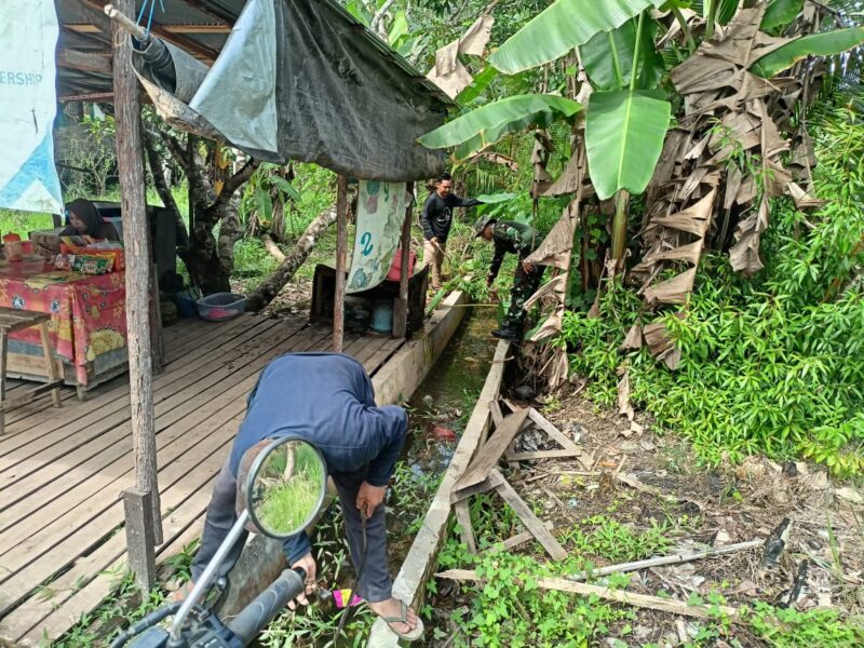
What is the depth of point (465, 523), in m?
3.508
